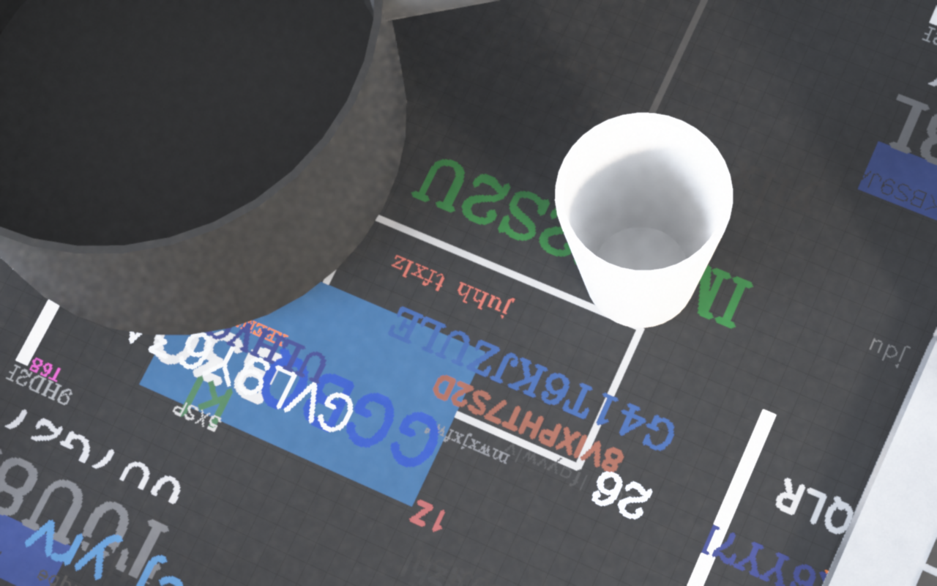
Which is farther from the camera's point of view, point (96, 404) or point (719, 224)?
point (96, 404)

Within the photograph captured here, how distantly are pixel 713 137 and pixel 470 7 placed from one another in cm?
12.2

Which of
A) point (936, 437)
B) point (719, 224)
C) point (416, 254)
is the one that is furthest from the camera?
point (416, 254)

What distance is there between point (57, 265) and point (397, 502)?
167 mm

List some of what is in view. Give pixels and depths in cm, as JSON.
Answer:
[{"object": "cup", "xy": [643, 214], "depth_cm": 78.9}]

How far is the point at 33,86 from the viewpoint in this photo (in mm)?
840

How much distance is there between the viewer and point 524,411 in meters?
0.78

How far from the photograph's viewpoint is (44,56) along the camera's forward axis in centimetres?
84.4

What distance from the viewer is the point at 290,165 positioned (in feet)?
2.69

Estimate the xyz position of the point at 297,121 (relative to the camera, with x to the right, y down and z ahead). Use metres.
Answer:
(-0.074, -0.074, 0.826)

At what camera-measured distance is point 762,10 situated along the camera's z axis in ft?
2.72

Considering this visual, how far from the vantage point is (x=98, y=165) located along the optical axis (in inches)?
32.54

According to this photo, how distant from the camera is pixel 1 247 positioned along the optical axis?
72.6 cm

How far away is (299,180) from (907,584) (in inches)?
11.01

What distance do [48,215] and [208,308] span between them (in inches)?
3.81

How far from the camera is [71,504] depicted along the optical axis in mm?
786

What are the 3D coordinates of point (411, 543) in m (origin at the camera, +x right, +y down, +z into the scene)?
(-0.023, 0.100, 0.771)

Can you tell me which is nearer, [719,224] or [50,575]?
[719,224]
